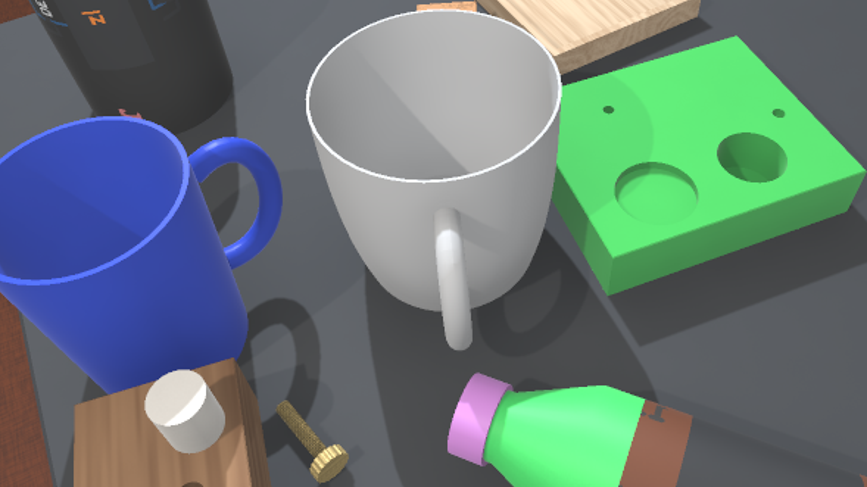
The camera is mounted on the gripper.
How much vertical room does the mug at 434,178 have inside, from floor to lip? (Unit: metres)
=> 0.093 meters.
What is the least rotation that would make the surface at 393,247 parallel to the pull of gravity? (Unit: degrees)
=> 3 degrees.
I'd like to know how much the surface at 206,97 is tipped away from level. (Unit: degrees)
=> 89 degrees.
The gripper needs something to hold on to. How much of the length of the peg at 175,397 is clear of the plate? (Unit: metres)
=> 0.022 meters.
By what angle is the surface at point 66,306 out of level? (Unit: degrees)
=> 88 degrees.
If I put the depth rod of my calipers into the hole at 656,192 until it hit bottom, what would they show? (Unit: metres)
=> 0.004 meters.
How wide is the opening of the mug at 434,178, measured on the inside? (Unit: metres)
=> 0.094 meters.
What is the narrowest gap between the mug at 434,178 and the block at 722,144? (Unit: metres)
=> 0.009 meters.
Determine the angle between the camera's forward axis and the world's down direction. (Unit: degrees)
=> 37 degrees.
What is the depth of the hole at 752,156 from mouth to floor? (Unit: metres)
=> 0.024 meters.
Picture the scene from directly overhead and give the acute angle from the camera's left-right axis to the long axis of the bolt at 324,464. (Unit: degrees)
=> 49 degrees.
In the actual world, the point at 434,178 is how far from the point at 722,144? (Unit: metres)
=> 0.139 meters.
